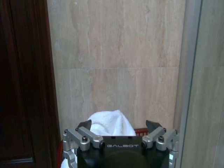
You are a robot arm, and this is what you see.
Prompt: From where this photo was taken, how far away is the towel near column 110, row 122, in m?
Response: 0.385 meters

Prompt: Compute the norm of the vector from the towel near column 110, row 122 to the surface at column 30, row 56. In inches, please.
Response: 17.3 inches

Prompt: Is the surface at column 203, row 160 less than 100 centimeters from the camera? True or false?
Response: true

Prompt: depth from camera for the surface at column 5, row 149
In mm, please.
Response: 590 millimeters

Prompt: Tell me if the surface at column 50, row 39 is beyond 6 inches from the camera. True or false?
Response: true

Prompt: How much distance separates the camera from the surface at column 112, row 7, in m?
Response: 0.416 meters

